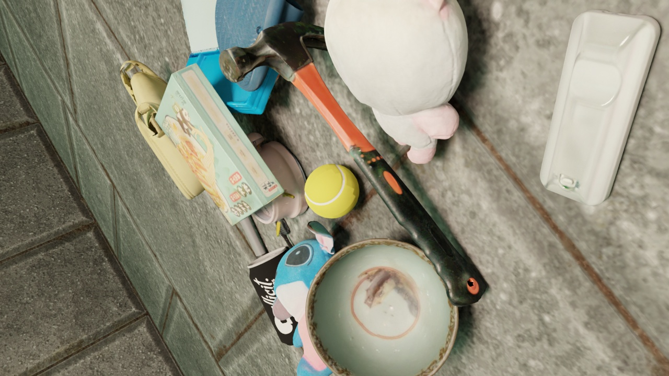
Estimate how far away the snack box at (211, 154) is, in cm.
64.2
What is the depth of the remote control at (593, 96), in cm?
32.7
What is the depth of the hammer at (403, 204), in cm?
46.9
